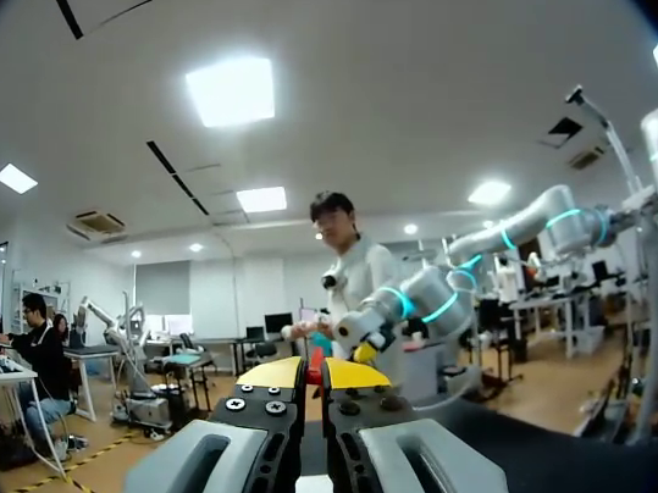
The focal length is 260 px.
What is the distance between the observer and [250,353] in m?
3.296

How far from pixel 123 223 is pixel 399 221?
455.3 centimetres

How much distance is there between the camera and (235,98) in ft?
4.870

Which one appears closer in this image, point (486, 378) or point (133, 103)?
point (133, 103)

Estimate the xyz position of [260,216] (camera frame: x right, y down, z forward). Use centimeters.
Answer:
(-100.3, -44.2, 370.2)

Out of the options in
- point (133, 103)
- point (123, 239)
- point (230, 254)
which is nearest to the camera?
point (133, 103)

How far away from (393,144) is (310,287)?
337.3 centimetres

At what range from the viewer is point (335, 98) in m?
1.767

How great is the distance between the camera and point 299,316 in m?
4.732

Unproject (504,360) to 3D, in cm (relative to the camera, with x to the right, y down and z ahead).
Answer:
(249.1, 158.8, 275.9)

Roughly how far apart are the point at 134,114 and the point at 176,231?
98.56 inches

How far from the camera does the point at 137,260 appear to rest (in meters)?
4.434

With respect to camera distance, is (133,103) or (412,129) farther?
(412,129)

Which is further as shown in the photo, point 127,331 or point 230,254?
point 230,254

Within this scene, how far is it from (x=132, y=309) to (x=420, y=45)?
12.992 feet

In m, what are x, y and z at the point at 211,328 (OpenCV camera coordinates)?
(-2.396, 1.703, 4.747)

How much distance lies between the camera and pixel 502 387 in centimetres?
199.2

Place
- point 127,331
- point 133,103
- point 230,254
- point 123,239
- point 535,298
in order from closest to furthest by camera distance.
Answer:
point 133,103 → point 127,331 → point 535,298 → point 123,239 → point 230,254

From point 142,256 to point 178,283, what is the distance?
3.436ft

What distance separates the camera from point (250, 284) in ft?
16.454

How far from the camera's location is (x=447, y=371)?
2123 millimetres

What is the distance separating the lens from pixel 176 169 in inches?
87.26

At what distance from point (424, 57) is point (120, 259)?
6044 millimetres
